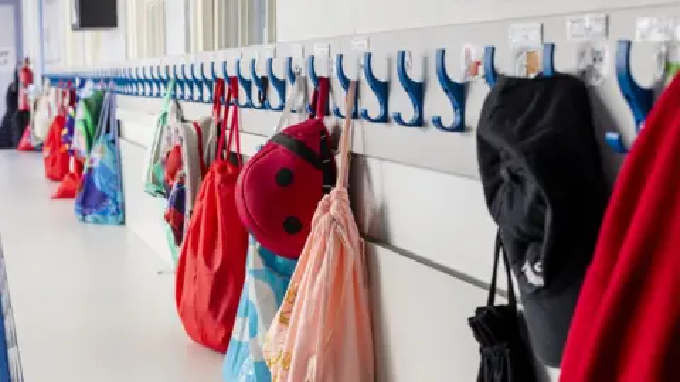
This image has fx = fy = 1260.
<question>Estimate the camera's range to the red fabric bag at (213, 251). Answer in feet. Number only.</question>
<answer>9.3</answer>
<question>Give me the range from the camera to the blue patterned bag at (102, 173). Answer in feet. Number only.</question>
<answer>14.9</answer>
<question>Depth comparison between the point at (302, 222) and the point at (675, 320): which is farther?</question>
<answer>point at (302, 222)</answer>
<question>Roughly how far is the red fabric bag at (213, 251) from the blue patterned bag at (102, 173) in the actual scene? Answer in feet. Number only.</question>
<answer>6.0</answer>
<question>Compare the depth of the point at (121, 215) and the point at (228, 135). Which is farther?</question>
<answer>point at (121, 215)</answer>
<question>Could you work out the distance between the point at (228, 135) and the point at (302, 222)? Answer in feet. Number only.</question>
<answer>2.2</answer>
